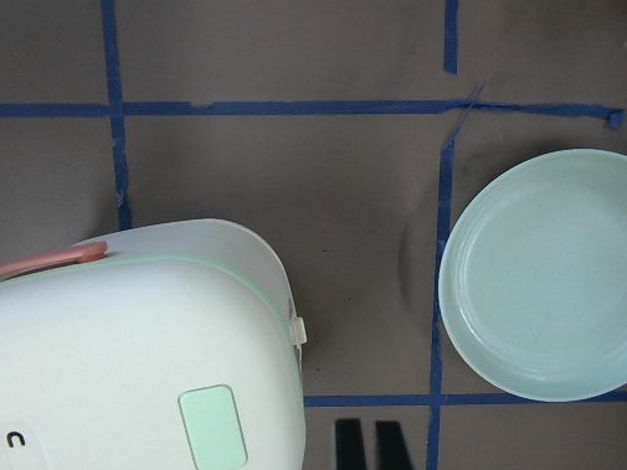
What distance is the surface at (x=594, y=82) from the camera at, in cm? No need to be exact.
42
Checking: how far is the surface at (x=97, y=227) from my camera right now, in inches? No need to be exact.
17
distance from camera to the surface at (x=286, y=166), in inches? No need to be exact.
17
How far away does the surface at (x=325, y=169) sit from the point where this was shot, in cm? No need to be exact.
43
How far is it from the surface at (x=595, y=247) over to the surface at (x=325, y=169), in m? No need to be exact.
0.21
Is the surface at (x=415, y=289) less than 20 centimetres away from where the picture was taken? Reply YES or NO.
NO
